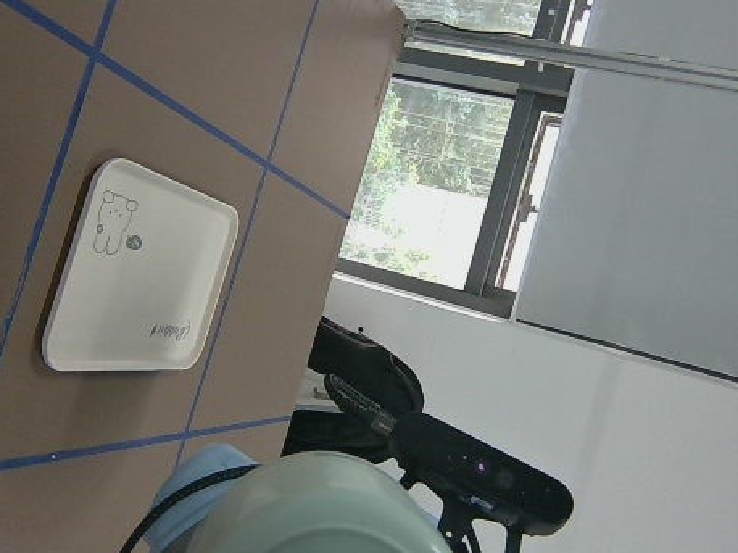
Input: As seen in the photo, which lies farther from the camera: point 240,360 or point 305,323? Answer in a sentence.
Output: Ranking point 240,360 and point 305,323 by depth, the farther comes out as point 305,323.
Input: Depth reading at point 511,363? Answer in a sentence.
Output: The estimated depth of point 511,363 from the camera is 2.48 m.
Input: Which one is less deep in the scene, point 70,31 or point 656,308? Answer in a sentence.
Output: Weighing point 70,31 against point 656,308 for camera distance, the nearer is point 70,31.
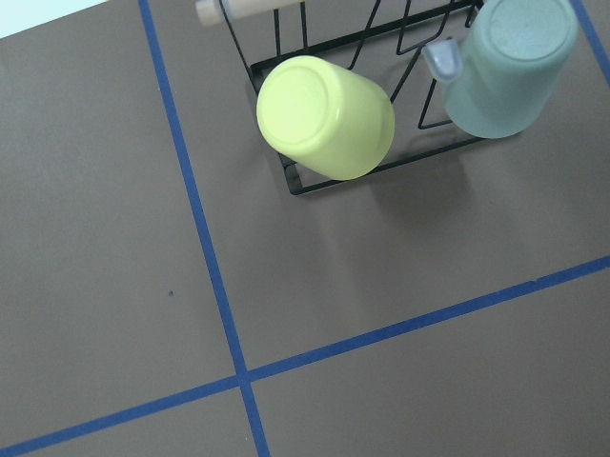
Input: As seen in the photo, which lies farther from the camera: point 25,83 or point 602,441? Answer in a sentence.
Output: Ranking point 25,83 and point 602,441 by depth, the farther comes out as point 25,83.
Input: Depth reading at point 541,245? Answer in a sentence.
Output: The estimated depth of point 541,245 from the camera is 0.39 m.
